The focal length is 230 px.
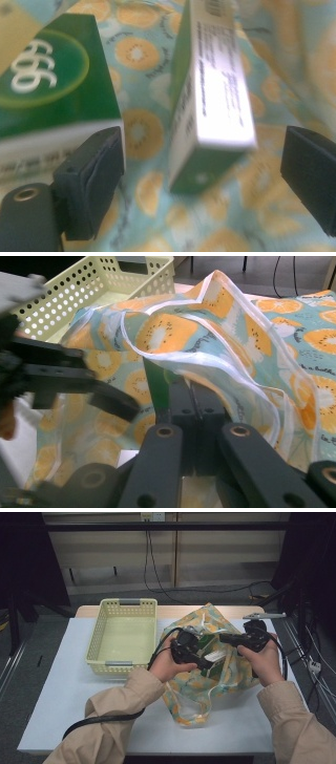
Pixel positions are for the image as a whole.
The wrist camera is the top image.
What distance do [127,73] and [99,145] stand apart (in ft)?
0.523

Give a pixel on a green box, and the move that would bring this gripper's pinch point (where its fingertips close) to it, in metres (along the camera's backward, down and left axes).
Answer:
(210, 99), offset (0.008, -0.020, -0.004)

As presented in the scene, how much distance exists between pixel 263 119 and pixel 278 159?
1.64 inches

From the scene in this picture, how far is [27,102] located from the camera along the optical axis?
11.0 centimetres

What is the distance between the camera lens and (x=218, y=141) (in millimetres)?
97

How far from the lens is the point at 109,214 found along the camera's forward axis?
160 mm

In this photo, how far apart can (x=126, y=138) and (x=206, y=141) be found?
10.8cm

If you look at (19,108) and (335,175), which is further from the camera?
(19,108)

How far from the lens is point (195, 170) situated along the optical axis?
5.02 inches

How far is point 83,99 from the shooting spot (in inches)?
4.58

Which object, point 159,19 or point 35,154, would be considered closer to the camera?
point 35,154

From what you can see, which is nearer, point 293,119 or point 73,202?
point 73,202

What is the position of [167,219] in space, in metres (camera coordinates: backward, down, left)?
(-0.163, 0.066, 0.000)

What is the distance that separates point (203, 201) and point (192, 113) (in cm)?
9.1

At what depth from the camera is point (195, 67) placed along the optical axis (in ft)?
0.365

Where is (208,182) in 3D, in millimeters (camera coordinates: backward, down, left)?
(-147, 37, -26)

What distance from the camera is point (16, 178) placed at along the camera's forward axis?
0.415 feet

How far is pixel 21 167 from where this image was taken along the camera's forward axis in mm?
119
